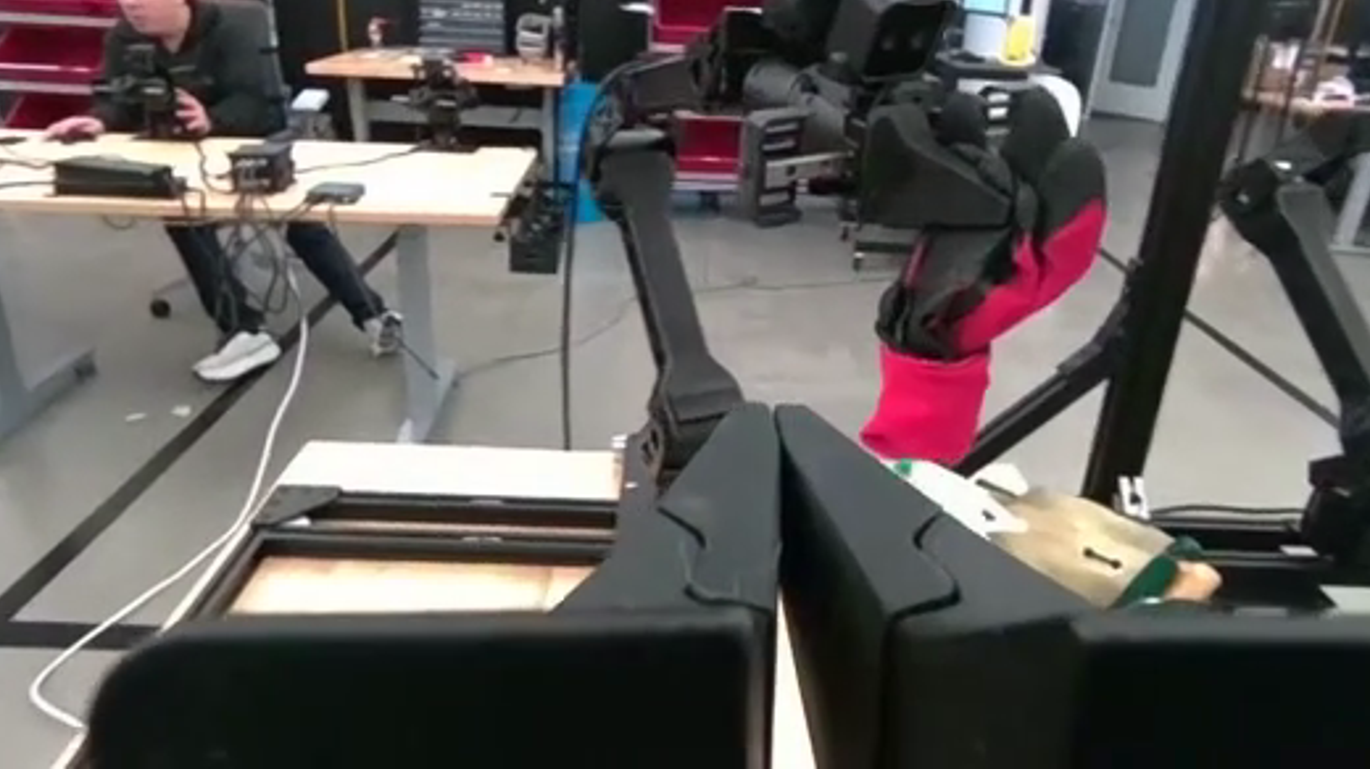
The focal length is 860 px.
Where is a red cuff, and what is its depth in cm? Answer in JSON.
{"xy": [920, 427], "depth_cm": 41.7}
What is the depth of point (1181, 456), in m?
2.634
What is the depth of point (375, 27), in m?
4.554
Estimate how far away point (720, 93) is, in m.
0.547
